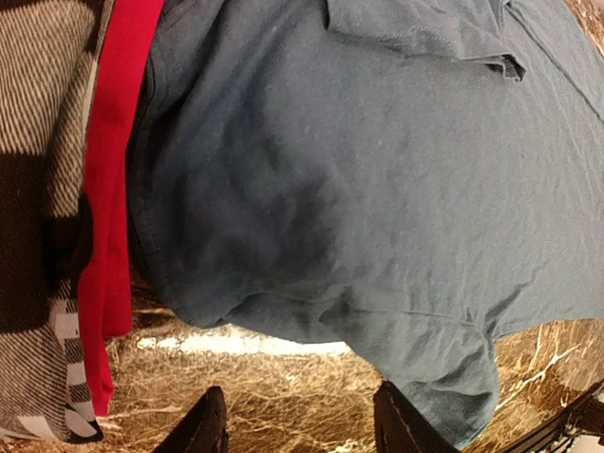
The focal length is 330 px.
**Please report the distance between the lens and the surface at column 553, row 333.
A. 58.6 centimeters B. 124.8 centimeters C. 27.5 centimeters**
C

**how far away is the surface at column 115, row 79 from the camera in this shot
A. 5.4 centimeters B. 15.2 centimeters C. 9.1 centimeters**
C

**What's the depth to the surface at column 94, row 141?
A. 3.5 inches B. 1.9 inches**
A

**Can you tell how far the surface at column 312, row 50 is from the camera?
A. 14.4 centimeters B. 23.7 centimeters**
A

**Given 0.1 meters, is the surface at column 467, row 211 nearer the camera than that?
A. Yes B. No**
B

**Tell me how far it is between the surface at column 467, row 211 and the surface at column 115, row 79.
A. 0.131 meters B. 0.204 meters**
B

